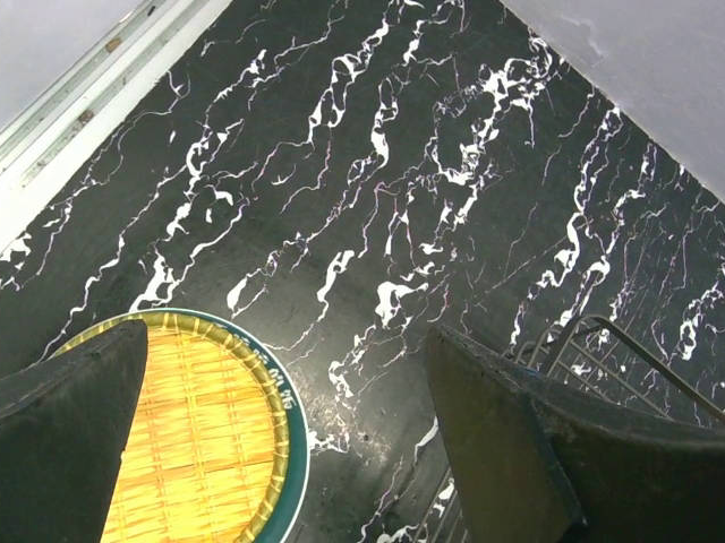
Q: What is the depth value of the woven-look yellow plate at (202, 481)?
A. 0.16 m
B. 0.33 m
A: B.
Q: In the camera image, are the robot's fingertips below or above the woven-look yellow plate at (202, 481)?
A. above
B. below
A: A.
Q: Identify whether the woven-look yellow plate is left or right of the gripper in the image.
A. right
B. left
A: B.
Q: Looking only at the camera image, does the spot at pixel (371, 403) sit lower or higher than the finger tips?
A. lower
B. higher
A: A.
